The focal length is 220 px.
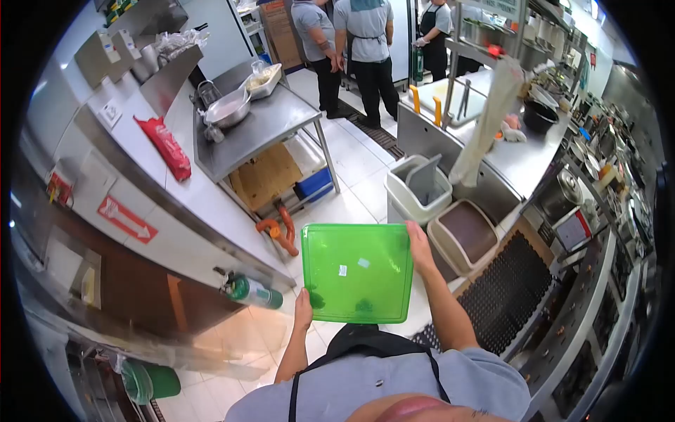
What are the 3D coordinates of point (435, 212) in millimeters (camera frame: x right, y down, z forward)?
(453, -22, 970)

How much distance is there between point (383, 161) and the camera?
6.045ft

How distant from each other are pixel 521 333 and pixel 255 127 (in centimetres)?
228.0

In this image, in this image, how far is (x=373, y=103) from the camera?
1.92 meters

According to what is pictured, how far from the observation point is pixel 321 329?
1253mm

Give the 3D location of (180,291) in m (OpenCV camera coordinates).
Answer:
(-1.562, 0.728, 1.563)

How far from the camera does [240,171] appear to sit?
171.5cm

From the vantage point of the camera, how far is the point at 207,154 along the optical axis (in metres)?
1.13

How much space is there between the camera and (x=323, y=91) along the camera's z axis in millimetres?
2041

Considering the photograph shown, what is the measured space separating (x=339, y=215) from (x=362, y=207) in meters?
0.19

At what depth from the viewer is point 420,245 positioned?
1.618ft

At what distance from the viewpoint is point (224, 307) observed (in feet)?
4.83

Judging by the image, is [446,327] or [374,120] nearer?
[446,327]

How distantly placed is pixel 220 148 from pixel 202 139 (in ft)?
0.69

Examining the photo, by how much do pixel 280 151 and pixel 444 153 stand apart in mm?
1170

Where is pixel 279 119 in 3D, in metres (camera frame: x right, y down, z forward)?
(-0.368, -0.571, 1.144)

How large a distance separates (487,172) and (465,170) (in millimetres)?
102

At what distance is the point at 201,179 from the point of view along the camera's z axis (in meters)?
0.83

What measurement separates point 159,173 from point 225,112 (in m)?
0.84
